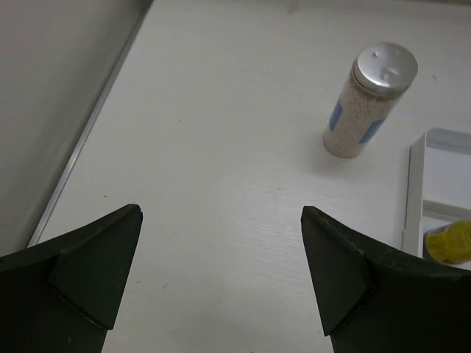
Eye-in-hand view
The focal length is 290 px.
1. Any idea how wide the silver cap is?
5.6 cm
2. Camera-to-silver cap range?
27.7 cm
